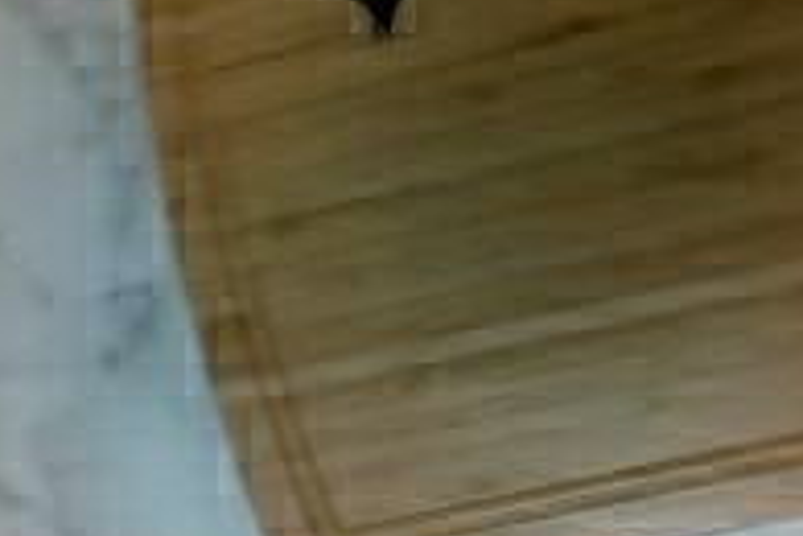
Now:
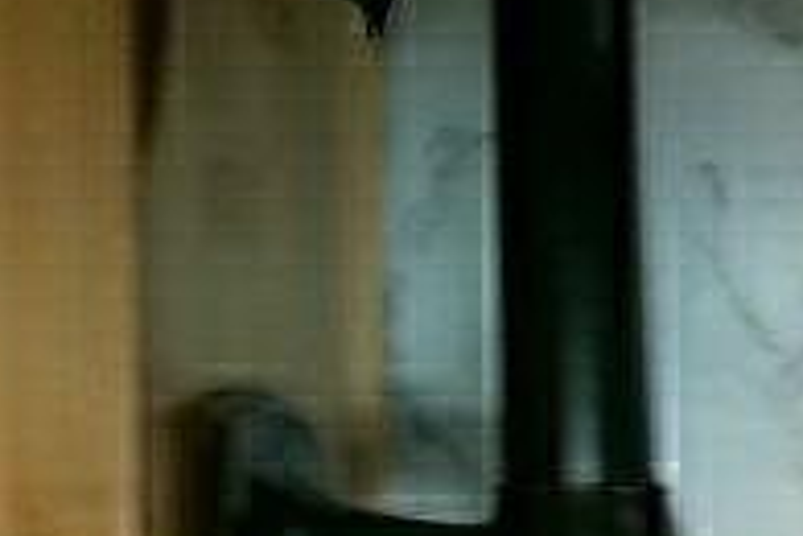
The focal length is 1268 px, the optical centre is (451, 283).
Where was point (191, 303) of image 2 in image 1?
out of view
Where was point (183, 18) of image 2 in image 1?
out of view
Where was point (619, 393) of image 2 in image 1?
out of view
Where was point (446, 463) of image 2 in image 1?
out of view
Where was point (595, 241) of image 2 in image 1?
out of view
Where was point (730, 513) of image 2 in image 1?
out of view
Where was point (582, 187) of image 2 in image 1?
out of view
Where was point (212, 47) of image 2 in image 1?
out of view
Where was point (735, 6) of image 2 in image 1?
out of view
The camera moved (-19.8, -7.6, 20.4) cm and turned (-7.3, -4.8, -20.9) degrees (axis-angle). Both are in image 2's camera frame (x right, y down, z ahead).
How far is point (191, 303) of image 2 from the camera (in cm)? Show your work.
Same point in image 1: out of view, so can't triangulate
Estimated depth: about 16.6 cm
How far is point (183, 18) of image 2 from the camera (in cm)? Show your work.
Same point in image 1: out of view, so can't triangulate
Estimated depth: about 16.7 cm
